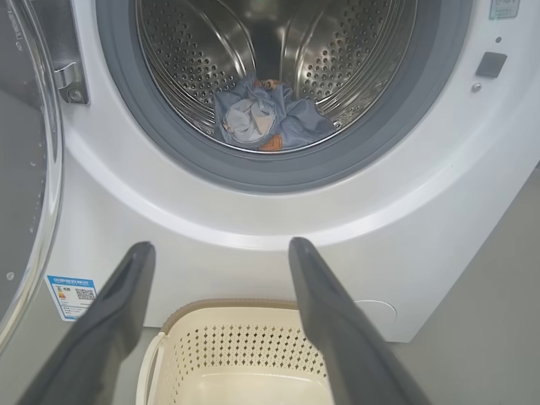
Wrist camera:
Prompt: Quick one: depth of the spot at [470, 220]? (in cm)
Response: 41.8

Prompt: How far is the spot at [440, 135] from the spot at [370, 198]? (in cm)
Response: 9.8

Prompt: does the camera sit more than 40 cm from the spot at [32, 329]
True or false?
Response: True

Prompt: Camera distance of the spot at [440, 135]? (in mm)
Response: 365

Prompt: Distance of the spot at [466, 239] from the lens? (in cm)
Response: 43.7

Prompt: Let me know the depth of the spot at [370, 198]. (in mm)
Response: 410

